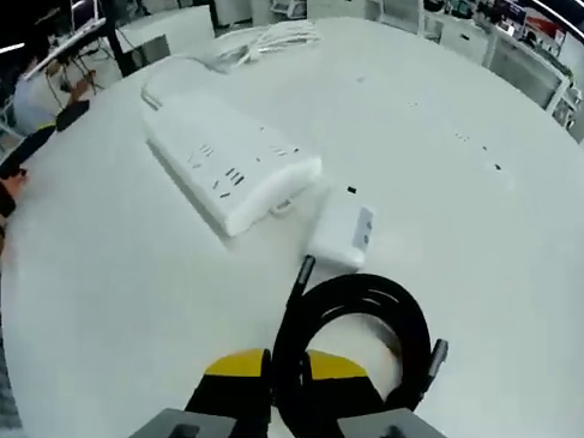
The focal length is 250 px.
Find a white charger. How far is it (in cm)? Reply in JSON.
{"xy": [339, 241], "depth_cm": 13.6}
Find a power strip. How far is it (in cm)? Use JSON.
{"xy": [241, 169], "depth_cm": 17.6}
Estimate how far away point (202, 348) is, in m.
0.15
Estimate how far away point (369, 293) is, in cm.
13.5
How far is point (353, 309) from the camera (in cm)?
13.5
